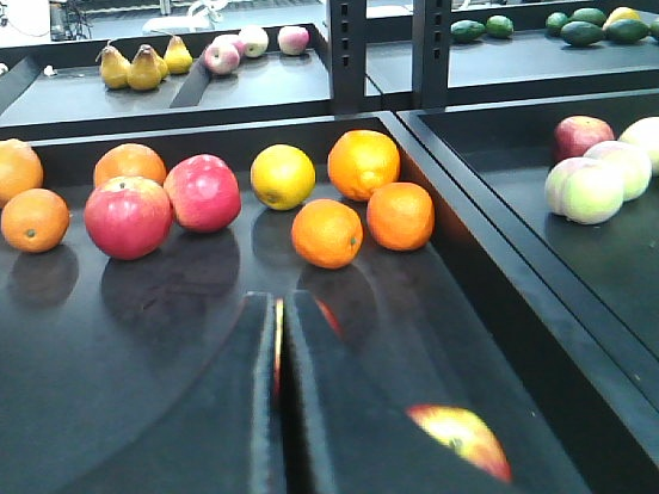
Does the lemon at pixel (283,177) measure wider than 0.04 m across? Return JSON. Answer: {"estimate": true}
